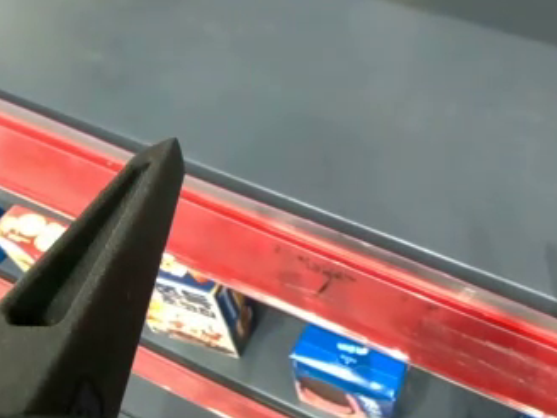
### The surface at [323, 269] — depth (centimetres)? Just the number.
24.4

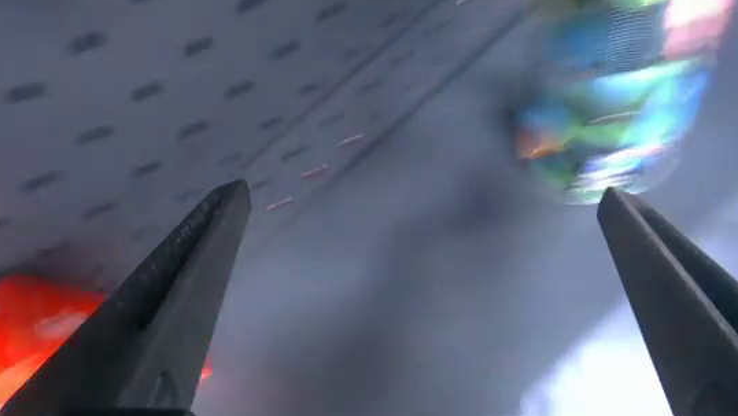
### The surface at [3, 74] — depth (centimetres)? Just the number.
14.2

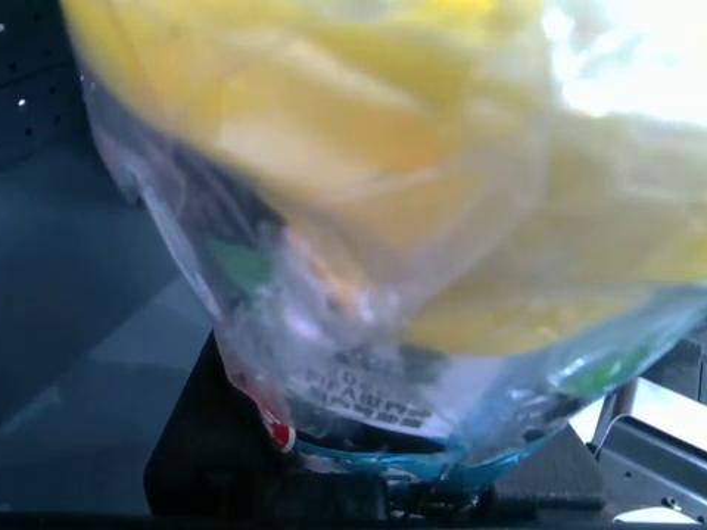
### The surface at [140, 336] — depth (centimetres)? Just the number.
26.9

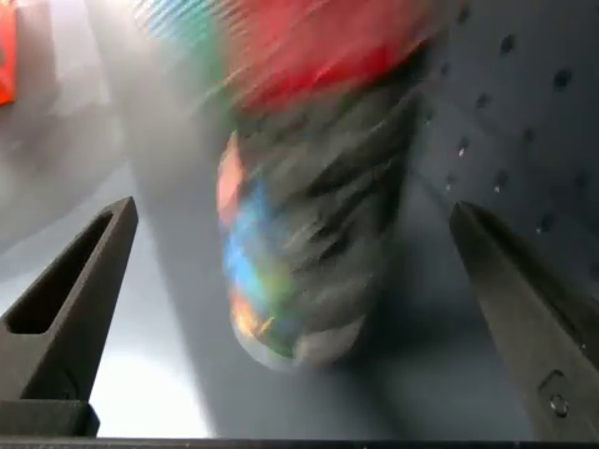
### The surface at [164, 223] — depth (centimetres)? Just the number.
25.1

